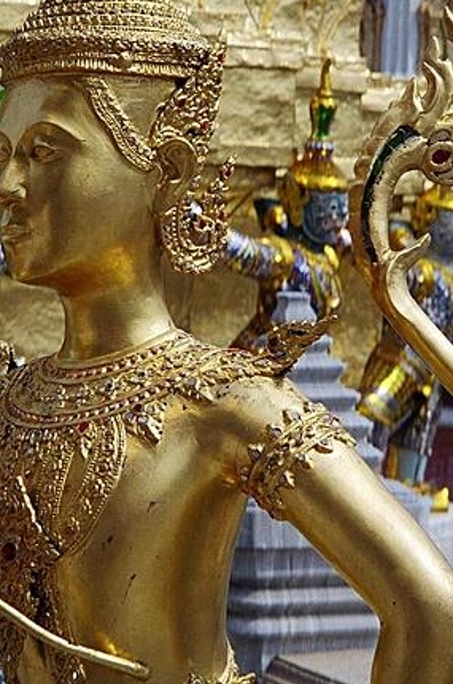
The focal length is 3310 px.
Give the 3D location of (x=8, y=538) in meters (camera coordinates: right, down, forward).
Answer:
(-0.18, 0.16, 2.70)

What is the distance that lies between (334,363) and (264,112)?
3.24 meters

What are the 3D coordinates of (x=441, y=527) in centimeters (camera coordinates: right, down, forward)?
(39, 34, 605)

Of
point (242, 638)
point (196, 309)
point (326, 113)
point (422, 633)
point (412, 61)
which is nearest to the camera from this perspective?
point (422, 633)

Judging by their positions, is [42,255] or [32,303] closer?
[42,255]

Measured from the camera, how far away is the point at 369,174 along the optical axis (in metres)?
2.63

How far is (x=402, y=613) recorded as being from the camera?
95.6 inches

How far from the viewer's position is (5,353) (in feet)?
10.0

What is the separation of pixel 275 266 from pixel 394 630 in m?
4.93

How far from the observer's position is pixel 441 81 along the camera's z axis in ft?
8.65

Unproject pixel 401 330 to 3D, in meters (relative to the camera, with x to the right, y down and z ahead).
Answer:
(0.14, -0.01, 2.65)

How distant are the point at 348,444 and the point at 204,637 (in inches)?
7.7

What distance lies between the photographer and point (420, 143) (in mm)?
2621

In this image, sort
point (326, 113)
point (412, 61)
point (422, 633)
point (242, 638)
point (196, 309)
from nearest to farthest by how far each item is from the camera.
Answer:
point (422, 633), point (242, 638), point (326, 113), point (196, 309), point (412, 61)

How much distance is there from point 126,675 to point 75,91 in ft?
1.56

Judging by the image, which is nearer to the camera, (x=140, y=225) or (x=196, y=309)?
(x=140, y=225)

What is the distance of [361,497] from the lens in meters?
2.49

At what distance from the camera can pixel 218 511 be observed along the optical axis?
260 cm

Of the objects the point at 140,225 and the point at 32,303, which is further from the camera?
the point at 32,303

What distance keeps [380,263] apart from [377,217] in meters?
0.04

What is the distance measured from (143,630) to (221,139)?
5906 millimetres

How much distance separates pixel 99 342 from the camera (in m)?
2.76

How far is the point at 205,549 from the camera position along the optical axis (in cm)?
260
